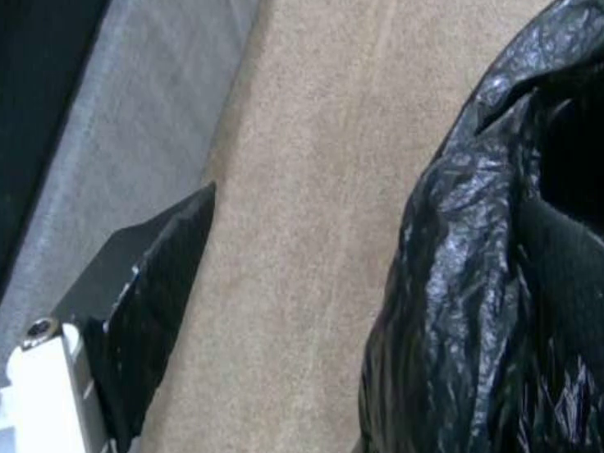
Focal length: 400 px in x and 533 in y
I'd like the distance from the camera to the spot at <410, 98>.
45.8 cm

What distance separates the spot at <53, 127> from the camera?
31.0 cm

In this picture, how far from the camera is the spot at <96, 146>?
33.8 cm

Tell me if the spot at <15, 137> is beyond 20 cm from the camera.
yes

